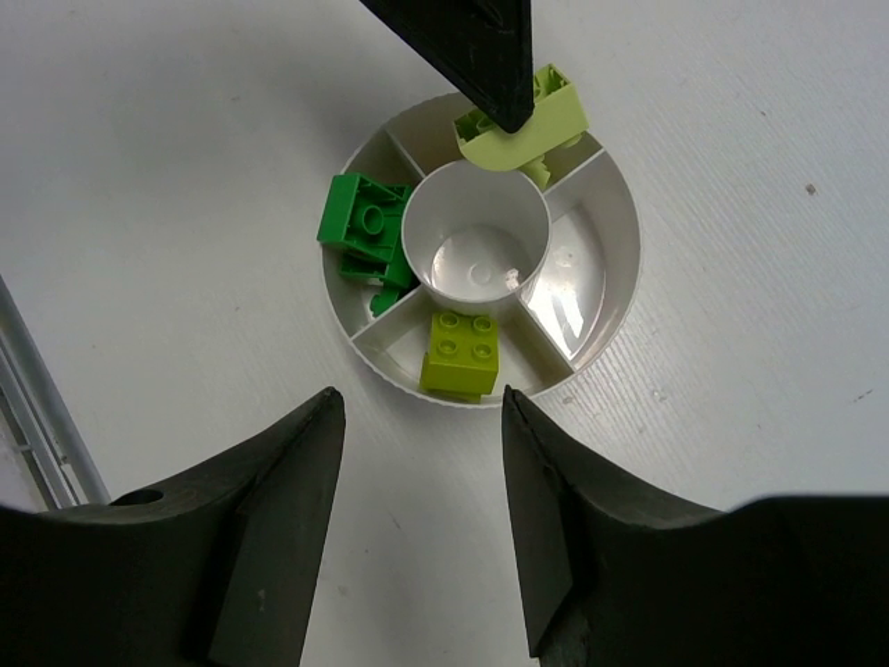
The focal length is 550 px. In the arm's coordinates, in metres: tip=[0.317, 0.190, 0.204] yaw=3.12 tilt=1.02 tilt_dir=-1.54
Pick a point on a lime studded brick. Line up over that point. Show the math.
Lime studded brick: pixel (461, 361)
Where the gripper would land: (446, 406)
Gap right in the picture ≈ 0.008 m
Gap up in the picture ≈ 0.020 m
Picture right, in the arm's axes = (cos(yaw), sin(yaw)) = (cos(3.12), sin(3.12)) = (-1.000, 0.022)
Picture up, in the arm's axes = (-sin(yaw), cos(yaw)) = (-0.022, -1.000)
Move = gap right × picture right + gap up × picture up = 0.008 × (-1.000, 0.022) + 0.020 × (-0.022, -1.000) = (-0.008, -0.020) m
Target = tip + move = (0.317, 0.190) + (-0.008, -0.020) = (0.309, 0.170) m
Length of the move = √((-0.008)² + (-0.020)²) = 0.022 m
Lined up before the move (within 0.02 m)? 0.022 ≥ 0.02, so no
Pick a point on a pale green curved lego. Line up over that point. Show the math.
Pale green curved lego: pixel (557, 124)
Where the gripper would land: (446, 406)
Gap right in the picture ≈ 0.046 m
Gap up in the picture ≈ 0.108 m
Picture right, in the arm's axes = (cos(yaw), sin(yaw)) = (cos(3.12), sin(3.12)) = (-1.000, 0.022)
Picture up, in the arm's axes = (-sin(yaw), cos(yaw)) = (-0.022, -1.000)
Move = gap right × picture right + gap up × picture up = 0.046 × (-1.000, 0.022) + 0.108 × (-0.022, -1.000) = (-0.048, -0.107) m
Target = tip + move = (0.317, 0.190) + (-0.048, -0.107) = (0.269, 0.083) m
Length of the move = √((-0.048)² + (-0.107)²) = 0.117 m
Lined up before the move (within 0.02 m)? 0.117 ≥ 0.02, so no
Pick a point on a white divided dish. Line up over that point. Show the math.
White divided dish: pixel (570, 302)
Where the gripper would land: (446, 406)
Gap right in the picture ≈ 0.066 m
Gap up in the picture ≈ 0.061 m
Picture right, in the arm's axes = (cos(yaw), sin(yaw)) = (cos(3.12), sin(3.12)) = (-1.000, 0.022)
Picture up, in the arm's axes = (-sin(yaw), cos(yaw)) = (-0.022, -1.000)
Move = gap right × picture right + gap up × picture up = 0.066 × (-1.000, 0.022) + 0.061 × (-0.022, -1.000) = (-0.067, -0.060) m
Target = tip + move = (0.317, 0.190) + (-0.067, -0.060) = (0.250, 0.130) m
Length of the move = √((-0.067)² + (-0.060)²) = 0.090 m
Lined up before the move (within 0.02 m)? 0.090 ≥ 0.02, so no
